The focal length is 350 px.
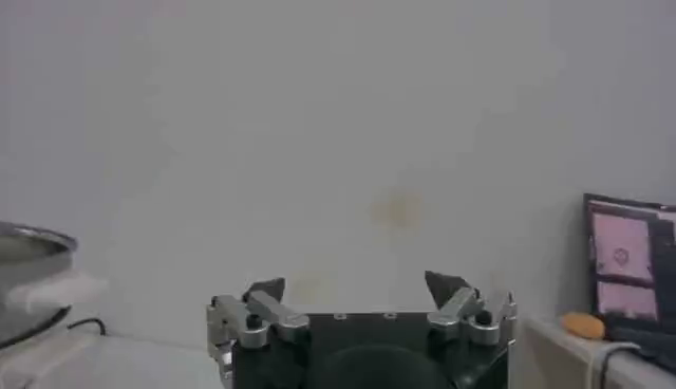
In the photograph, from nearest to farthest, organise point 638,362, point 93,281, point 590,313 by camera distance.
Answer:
point 93,281, point 638,362, point 590,313

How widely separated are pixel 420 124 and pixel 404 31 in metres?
0.179

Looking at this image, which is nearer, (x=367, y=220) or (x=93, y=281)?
(x=93, y=281)

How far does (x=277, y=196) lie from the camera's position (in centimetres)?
65.1

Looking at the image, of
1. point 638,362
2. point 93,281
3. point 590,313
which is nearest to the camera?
point 93,281

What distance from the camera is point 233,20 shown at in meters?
0.648

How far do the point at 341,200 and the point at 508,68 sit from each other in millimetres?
410

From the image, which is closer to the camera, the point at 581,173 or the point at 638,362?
the point at 638,362

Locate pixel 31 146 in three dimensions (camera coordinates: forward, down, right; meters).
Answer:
(0.653, -0.102, -0.594)

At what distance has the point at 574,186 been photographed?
2.198 ft

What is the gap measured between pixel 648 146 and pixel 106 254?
3.556ft

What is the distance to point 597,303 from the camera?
0.613m

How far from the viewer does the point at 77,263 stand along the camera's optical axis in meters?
0.652

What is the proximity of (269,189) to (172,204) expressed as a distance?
189 mm

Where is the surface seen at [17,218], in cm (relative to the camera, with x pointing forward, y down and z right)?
(65.0, 3.6, -61.7)

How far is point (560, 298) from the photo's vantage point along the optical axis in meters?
0.669

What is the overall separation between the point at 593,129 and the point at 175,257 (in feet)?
2.778

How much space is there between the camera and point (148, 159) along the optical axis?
25.86 inches

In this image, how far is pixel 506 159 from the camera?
2.170 feet

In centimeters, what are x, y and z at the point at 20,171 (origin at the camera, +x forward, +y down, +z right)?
(65.1, -5.3, -61.2)

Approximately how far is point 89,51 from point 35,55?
0.106 meters

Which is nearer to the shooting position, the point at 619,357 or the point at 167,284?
the point at 619,357

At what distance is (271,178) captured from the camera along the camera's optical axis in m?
0.650
